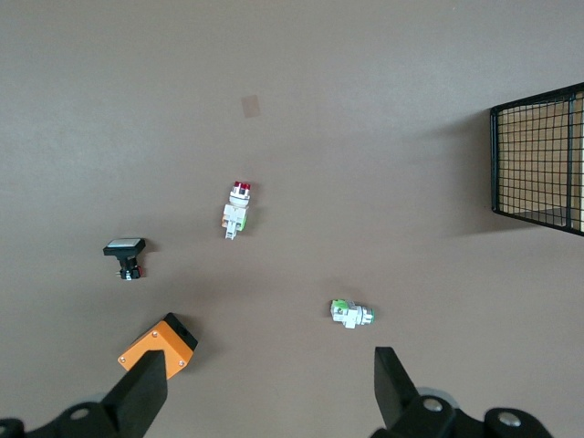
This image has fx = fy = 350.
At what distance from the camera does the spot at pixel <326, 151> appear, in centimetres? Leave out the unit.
52.3
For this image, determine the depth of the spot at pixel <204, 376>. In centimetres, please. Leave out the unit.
58.9
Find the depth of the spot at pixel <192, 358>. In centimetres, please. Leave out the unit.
58.2
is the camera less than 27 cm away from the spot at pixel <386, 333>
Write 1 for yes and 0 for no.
0
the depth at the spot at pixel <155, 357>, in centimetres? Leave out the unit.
14.0
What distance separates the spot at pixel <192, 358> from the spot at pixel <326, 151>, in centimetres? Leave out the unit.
39.7
